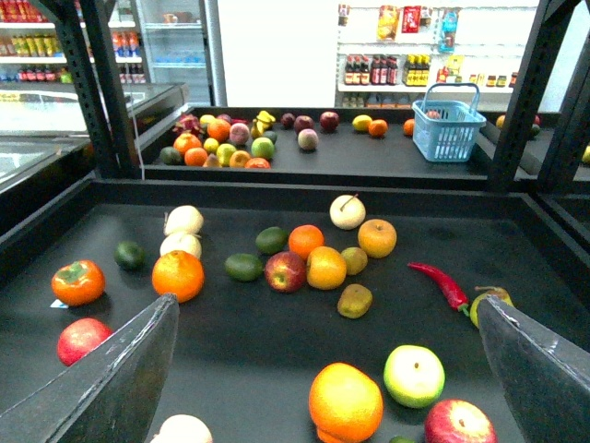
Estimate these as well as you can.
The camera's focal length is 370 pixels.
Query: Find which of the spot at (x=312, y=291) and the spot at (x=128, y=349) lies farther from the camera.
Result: The spot at (x=312, y=291)
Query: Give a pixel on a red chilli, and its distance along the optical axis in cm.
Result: (x=441, y=282), 73.7 cm
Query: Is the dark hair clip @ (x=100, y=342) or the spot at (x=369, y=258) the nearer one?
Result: I can't spot any dark hair clip.
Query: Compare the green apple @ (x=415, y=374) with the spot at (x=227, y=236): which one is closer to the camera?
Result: The green apple @ (x=415, y=374)
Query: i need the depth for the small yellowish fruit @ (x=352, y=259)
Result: Approximately 77.8 cm
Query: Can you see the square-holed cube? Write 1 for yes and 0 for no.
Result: 0
